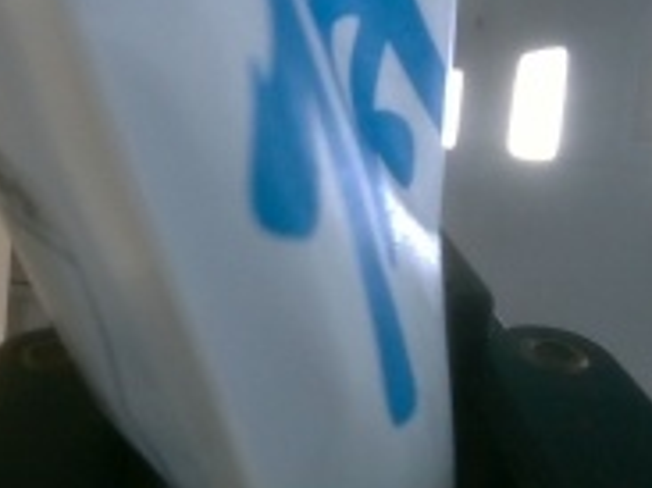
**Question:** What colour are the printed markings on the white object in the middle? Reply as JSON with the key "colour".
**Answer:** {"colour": "blue"}

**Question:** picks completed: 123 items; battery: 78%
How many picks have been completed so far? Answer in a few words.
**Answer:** 123 items

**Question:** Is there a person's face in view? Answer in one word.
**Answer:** No

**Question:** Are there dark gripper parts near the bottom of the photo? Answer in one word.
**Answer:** Yes

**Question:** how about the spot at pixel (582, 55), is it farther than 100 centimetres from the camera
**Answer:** Yes

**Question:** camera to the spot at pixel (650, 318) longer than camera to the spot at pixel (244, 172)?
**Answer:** Yes

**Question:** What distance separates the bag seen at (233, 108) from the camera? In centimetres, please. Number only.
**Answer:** 5.8

